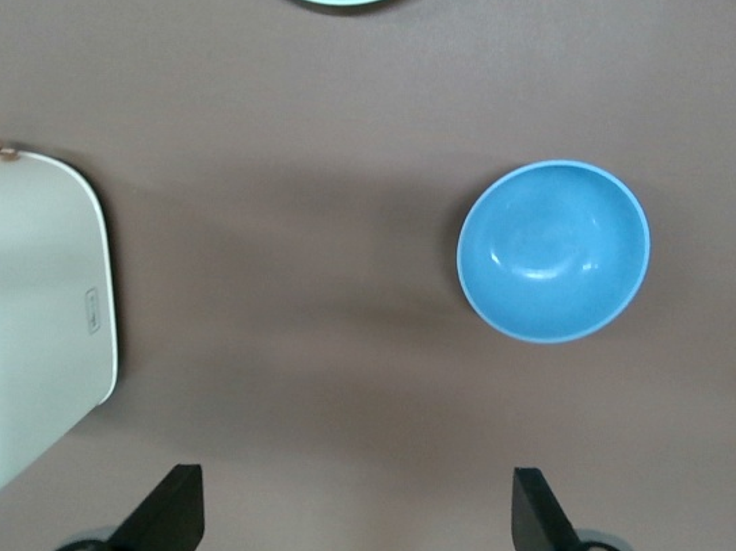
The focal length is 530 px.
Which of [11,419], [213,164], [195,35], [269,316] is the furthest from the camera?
[269,316]

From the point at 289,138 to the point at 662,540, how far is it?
20.45 inches

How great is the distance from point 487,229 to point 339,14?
191 millimetres

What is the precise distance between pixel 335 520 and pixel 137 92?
1.436 feet

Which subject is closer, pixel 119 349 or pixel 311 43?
pixel 311 43

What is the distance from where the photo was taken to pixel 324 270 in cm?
44.7

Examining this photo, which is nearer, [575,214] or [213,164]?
[575,214]

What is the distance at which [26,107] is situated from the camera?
429 millimetres

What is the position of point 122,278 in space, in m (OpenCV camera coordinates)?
(-0.216, 0.002, 0.471)

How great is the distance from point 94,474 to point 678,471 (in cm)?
58.0

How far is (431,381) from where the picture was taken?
0.471m

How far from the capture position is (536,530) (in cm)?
11.9

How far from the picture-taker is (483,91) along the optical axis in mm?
386

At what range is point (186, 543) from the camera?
0.140m

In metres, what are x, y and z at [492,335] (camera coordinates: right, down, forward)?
(0.108, 0.052, 0.450)

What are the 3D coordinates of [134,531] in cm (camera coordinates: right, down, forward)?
(-5.2, 5.7, 11.7)

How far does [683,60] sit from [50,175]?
0.474 metres

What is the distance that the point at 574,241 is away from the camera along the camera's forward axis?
404 mm

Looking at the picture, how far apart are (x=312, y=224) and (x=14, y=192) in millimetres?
209

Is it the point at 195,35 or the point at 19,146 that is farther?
the point at 19,146

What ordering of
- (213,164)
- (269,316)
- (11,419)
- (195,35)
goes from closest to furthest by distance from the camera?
(11,419), (195,35), (213,164), (269,316)

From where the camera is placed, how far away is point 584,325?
0.388 meters

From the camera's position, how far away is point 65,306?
40.2 cm
